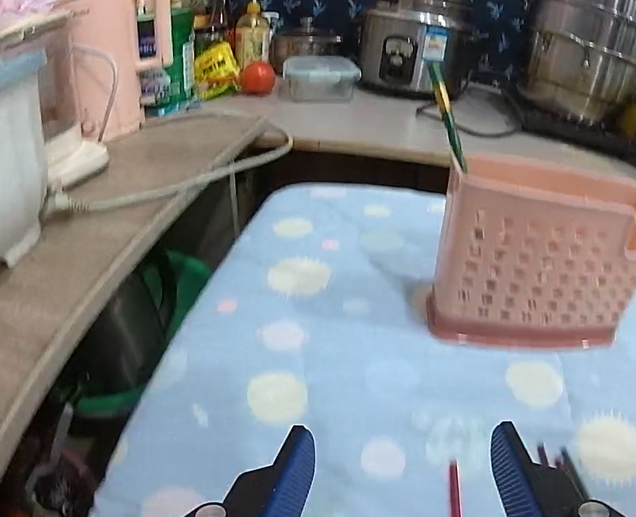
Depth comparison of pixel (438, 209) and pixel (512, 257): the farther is pixel (438, 209).
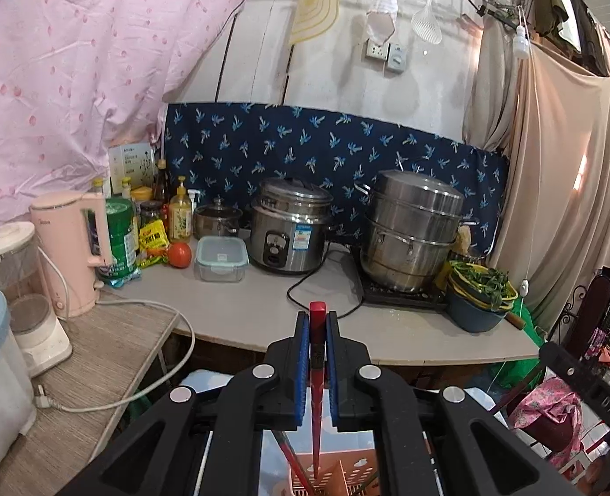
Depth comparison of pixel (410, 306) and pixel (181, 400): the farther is pixel (410, 306).
